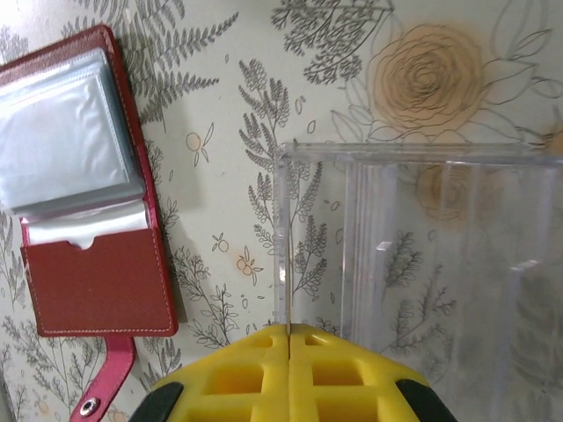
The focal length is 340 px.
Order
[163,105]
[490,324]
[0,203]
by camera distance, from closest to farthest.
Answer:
[490,324] < [163,105] < [0,203]

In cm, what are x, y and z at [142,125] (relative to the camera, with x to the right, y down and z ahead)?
(-7.1, -4.3, 17.1)

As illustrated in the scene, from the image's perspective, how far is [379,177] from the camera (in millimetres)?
139

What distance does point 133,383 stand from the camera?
0.208m

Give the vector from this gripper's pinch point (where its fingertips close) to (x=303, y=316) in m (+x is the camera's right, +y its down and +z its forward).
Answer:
(0.008, 0.014, 0.069)

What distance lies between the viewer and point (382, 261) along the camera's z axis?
0.145 meters

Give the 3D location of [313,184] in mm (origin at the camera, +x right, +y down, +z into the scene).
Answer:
(13, -11, 148)

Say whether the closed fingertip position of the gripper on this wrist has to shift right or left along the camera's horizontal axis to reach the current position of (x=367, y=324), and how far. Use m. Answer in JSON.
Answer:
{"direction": "right", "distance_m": 0.036}

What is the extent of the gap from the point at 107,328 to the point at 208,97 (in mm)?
140

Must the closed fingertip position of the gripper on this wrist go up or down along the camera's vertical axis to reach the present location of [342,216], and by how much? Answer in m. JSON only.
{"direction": "up", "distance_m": 0.033}

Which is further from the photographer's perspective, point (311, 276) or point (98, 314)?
point (98, 314)

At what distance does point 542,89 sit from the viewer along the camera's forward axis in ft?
0.384

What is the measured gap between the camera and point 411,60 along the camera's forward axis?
128mm

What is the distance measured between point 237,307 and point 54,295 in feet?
0.383

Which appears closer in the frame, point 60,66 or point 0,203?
point 60,66

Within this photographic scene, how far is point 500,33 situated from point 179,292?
0.181m

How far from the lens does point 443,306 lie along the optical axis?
14.1 centimetres

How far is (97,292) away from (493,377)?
0.200m

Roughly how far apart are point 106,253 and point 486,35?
0.199m

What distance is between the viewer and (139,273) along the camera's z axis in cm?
18.0

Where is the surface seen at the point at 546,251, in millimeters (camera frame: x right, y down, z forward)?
(97, 15, 125)

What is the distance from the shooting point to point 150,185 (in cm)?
17.4

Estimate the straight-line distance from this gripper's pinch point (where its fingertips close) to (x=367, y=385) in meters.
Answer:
0.033

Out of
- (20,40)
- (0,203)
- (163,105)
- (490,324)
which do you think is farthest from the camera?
(0,203)

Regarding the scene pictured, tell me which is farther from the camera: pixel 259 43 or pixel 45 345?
pixel 45 345

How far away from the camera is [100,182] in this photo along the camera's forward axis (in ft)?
0.557

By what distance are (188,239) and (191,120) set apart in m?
0.059
